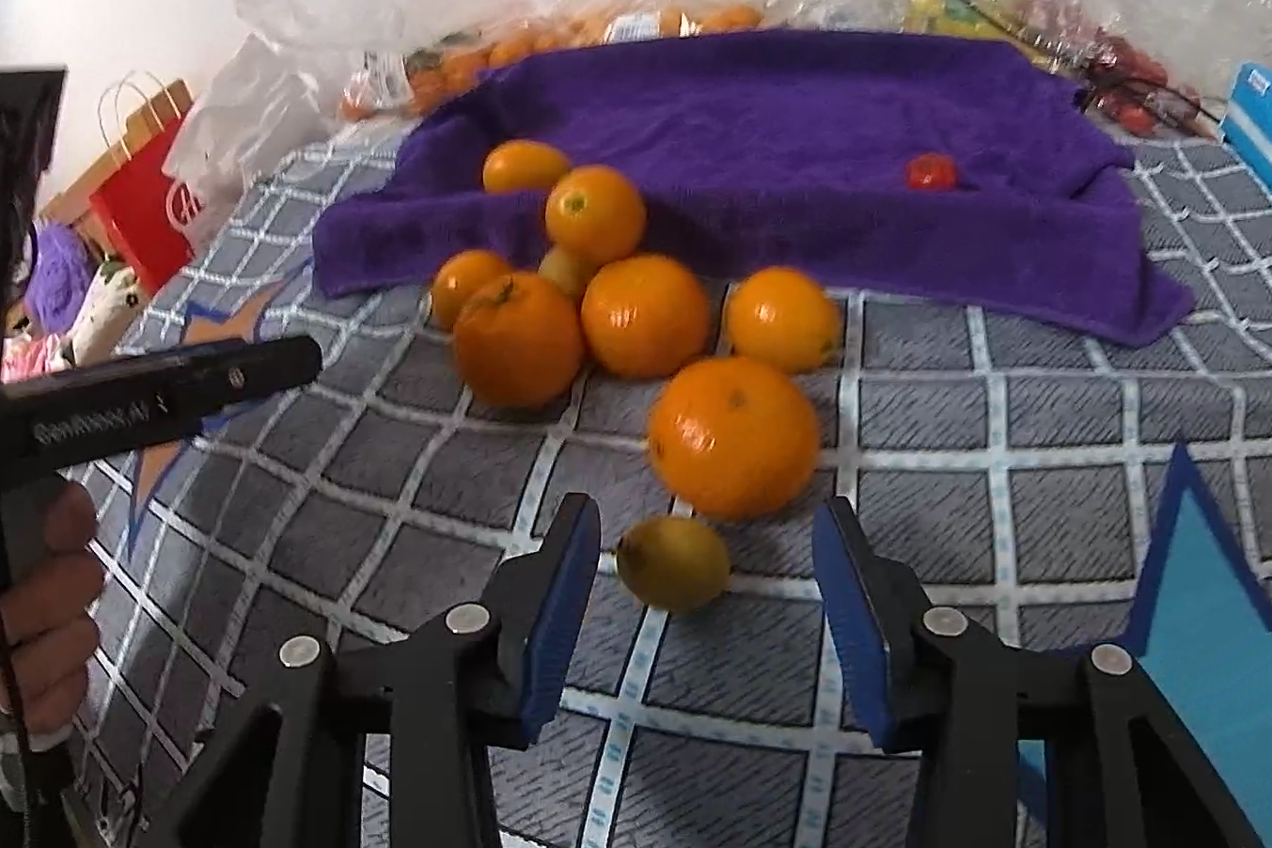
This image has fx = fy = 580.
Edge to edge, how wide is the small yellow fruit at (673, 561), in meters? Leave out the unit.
0.024
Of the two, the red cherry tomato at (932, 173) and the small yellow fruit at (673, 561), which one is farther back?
red cherry tomato
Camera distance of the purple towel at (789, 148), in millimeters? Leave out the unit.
274
